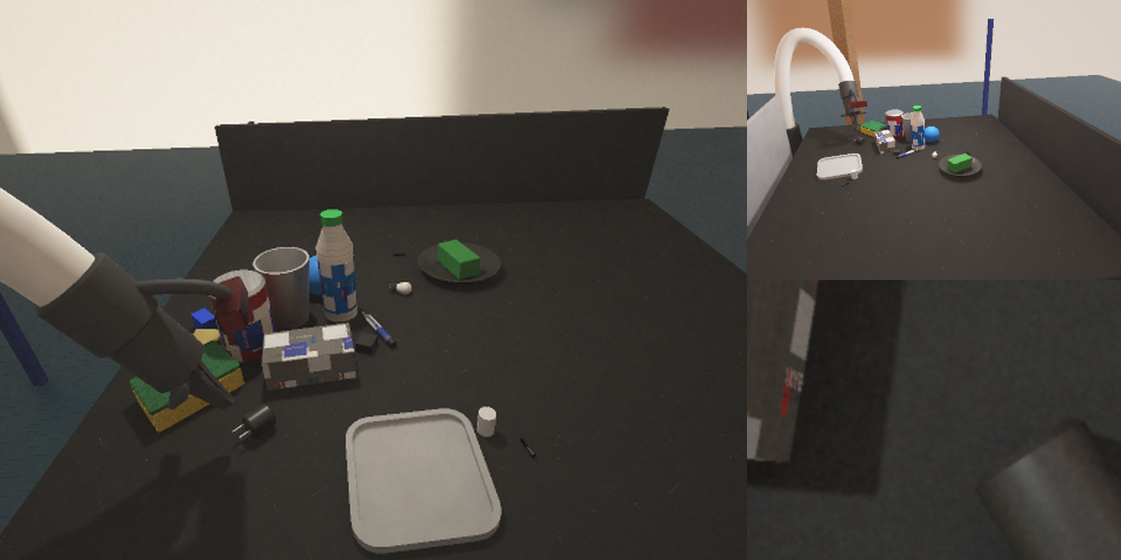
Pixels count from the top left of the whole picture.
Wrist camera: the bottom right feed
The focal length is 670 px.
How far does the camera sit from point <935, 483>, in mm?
around 155 mm
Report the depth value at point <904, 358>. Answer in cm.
around 15.9 cm
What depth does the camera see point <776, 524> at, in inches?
around 6.2 in
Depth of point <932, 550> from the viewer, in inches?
around 6.1 in
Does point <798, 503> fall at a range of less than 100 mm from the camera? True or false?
false
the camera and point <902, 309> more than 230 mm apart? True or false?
false
